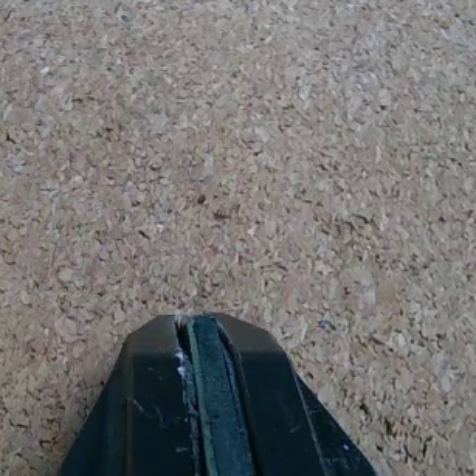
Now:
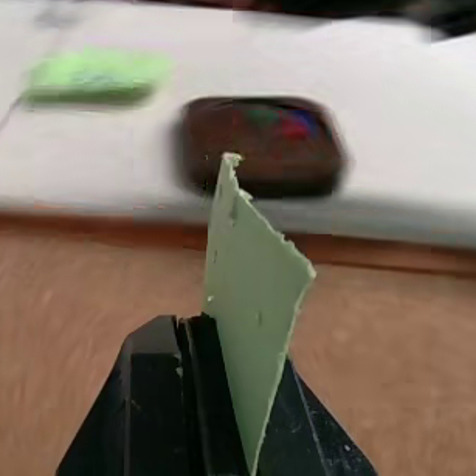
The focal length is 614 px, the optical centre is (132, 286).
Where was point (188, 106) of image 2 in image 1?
out of view
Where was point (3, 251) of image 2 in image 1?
out of view
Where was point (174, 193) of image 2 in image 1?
out of view
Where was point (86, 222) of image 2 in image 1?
out of view
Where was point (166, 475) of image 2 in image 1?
on the gripper
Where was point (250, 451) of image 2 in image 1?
on the gripper
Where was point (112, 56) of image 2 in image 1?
out of view
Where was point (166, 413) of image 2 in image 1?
on the gripper
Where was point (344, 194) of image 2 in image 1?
out of view
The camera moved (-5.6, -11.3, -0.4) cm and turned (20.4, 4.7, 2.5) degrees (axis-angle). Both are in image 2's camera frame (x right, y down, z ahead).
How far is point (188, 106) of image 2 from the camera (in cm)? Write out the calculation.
In image 1: out of view, so can't triangulate
Depth by eye ≈ 37.0 cm
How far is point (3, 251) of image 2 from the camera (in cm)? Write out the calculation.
In image 1: out of view, so can't triangulate
Depth by eye ≈ 28.6 cm
